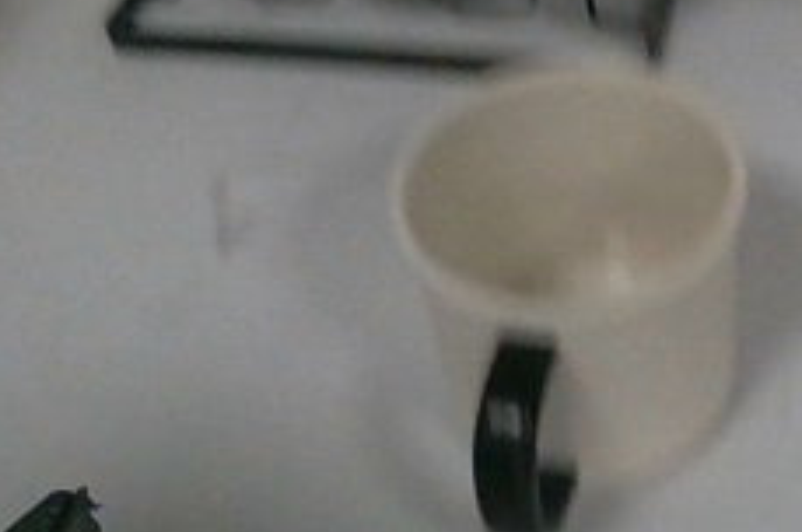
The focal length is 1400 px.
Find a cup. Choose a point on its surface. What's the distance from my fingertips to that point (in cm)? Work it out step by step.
Where the fingertips would meet: at (608, 498), depth: about 10.0 cm
Cup: at (572, 201), depth: about 44.9 cm
Ahead = object depth - fingertip depth = 44.9 - 10.0 = 34.9 cm
Right of the fingertips: about 1.6 cm
Down from the fingertips: about -1.7 cm
Distance = sqrt(ahead^2 + right^2 + down^2) = sqrt(34.9^2 + 1.6^2 + (-1.7)^2) = 35.0 cm
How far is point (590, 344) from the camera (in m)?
0.354
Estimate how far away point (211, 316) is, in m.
0.463
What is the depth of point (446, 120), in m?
0.391
